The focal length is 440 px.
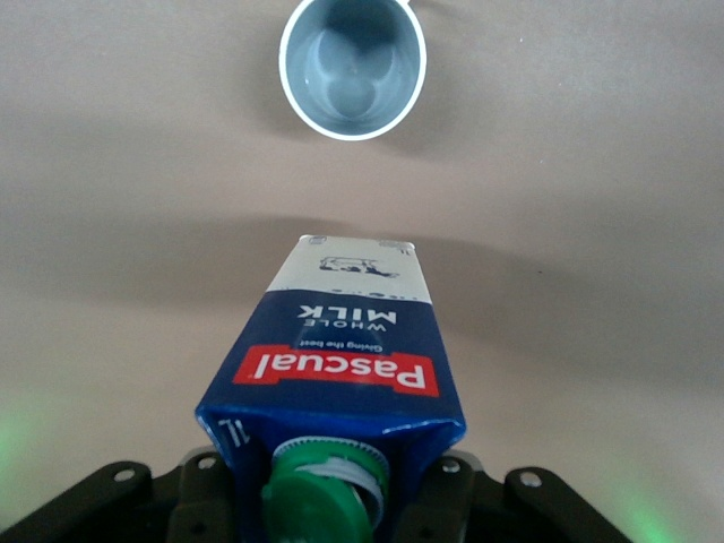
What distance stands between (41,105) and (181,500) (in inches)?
14.54

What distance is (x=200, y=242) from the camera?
381 mm

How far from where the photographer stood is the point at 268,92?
13.17 inches

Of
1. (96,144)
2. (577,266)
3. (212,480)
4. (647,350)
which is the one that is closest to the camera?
(212,480)

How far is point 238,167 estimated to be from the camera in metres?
0.36

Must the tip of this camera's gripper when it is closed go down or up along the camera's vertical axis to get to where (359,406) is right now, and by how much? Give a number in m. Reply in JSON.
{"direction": "up", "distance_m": 0.028}

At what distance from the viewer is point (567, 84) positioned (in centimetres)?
33.3

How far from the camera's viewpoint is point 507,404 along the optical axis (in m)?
0.45

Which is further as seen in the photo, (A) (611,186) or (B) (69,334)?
(B) (69,334)

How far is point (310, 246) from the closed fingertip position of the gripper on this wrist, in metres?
0.11

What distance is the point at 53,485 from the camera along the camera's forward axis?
19.23 inches

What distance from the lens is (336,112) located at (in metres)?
0.34

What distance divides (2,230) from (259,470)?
394mm

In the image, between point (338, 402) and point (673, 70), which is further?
point (673, 70)

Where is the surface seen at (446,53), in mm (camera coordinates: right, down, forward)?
(60, -166, 324)

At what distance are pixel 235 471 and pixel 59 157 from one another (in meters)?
0.35

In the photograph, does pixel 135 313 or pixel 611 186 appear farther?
pixel 135 313

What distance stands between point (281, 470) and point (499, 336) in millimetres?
340

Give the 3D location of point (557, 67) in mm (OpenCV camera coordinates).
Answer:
(145, -158, 329)

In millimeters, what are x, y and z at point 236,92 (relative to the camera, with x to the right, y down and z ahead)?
(-99, -141, 334)

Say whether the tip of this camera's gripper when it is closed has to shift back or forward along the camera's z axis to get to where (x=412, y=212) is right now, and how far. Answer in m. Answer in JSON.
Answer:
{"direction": "forward", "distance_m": 0.207}

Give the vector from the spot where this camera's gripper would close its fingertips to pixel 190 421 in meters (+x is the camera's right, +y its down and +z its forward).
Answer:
(-0.172, 0.089, 0.290)

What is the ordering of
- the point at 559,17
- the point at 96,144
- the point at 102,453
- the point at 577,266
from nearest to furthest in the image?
the point at 559,17 → the point at 96,144 → the point at 577,266 → the point at 102,453

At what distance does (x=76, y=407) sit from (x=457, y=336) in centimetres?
39.4

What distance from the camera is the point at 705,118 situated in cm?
34.4

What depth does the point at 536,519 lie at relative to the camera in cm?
9.6

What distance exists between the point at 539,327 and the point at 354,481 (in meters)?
0.35
